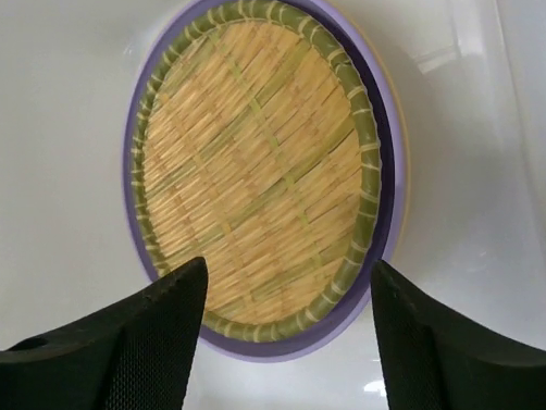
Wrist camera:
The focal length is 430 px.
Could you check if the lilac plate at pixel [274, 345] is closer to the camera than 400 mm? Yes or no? yes
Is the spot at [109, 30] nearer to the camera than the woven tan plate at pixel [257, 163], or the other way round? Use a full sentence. The nearer to the camera, of the woven tan plate at pixel [257, 163] and the spot at [109, 30], is the woven tan plate at pixel [257, 163].
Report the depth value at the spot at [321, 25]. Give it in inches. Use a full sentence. The range from the camera to the spot at [321, 25] is 7.3 in.
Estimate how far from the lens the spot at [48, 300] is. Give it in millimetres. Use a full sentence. From where the picture was taken, the spot at [48, 300] is about 267 mm away.
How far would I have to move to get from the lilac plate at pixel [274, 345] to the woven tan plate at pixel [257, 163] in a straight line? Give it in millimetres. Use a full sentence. The straight-line distance between the lilac plate at pixel [274, 345] and the woven tan plate at pixel [257, 163] is 96 mm.
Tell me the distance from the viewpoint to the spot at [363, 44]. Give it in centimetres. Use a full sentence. The spot at [363, 44] appears at a camera distance of 17.5 cm.
